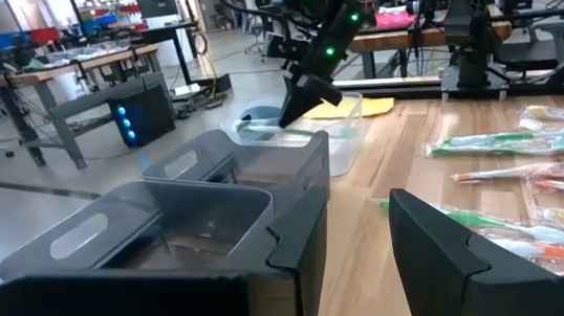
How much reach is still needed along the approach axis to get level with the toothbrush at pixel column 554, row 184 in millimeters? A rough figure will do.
261 mm.
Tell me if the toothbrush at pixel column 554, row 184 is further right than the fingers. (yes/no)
Yes.
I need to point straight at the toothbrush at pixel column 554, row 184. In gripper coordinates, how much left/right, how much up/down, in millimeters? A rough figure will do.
252 mm right, 118 mm down.
